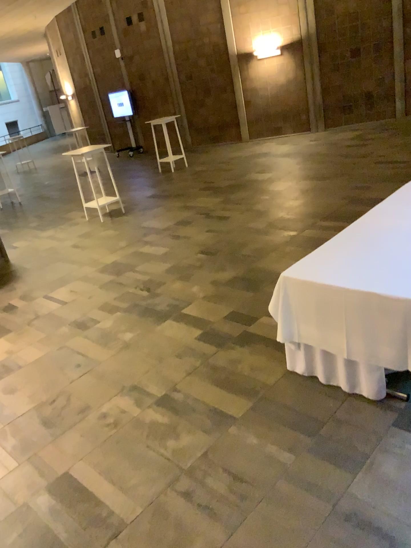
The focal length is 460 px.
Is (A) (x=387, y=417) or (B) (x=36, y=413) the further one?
(B) (x=36, y=413)

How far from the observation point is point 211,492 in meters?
2.34

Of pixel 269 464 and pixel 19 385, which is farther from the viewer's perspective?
pixel 19 385

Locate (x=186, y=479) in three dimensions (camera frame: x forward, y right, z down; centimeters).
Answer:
(244, -10, 113)

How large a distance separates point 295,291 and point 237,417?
85 cm

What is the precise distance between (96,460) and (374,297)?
1838 mm

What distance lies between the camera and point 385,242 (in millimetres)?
2979

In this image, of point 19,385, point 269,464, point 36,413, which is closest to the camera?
point 269,464

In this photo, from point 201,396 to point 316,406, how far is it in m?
0.76

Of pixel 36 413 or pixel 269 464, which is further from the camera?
pixel 36 413

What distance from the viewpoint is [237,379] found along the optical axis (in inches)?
124

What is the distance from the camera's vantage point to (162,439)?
2.75 meters

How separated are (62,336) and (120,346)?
0.71 meters

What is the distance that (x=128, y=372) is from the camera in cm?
348

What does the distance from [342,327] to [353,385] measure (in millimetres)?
405

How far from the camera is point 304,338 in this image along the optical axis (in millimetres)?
2881

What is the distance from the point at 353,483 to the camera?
7.30 feet

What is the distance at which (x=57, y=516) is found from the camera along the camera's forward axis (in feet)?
7.82

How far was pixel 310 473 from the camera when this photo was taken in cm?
233

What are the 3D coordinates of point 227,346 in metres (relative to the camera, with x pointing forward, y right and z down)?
(3.56, 0.17, 0.61)

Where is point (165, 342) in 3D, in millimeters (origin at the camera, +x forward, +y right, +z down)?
(3795, -329, 618)

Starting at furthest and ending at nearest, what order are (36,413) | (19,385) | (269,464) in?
1. (19,385)
2. (36,413)
3. (269,464)

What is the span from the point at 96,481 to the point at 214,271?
8.83 feet
